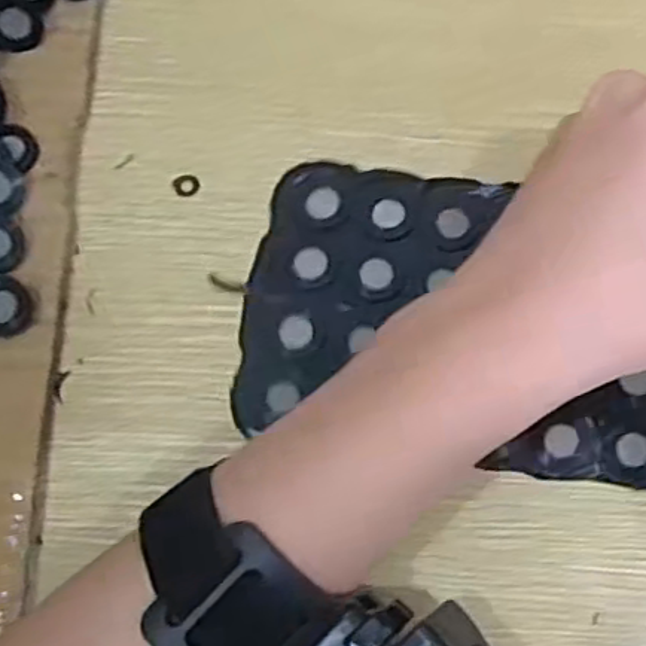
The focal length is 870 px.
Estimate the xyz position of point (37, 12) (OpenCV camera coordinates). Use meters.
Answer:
(-0.100, -0.109, 0.325)

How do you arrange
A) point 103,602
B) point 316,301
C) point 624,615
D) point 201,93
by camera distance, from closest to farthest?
1. point 103,602
2. point 624,615
3. point 316,301
4. point 201,93

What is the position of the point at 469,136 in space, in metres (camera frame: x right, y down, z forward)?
(0.053, -0.066, 0.310)

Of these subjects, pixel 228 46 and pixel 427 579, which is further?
pixel 228 46

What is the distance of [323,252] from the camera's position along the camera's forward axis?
29.5cm

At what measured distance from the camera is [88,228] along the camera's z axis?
1.010 ft

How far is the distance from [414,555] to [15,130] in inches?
7.75

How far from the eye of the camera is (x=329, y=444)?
0.21 m

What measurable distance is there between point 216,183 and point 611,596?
189mm

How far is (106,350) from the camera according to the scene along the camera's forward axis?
0.29m

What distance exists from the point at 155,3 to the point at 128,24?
13mm

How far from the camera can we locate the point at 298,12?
33.4cm

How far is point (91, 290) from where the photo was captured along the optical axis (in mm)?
299

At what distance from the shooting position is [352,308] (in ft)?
0.95

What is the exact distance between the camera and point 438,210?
296 mm

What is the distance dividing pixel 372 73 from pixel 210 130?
6.3 cm

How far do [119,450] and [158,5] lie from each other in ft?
0.56

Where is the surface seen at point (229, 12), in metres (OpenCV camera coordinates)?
(-0.034, -0.115, 0.335)

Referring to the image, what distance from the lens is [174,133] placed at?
318mm

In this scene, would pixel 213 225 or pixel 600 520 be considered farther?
pixel 213 225

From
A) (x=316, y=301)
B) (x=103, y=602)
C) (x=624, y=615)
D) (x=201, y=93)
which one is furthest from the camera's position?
(x=201, y=93)

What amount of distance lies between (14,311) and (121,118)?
8.1 cm

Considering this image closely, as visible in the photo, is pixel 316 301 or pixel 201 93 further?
pixel 201 93
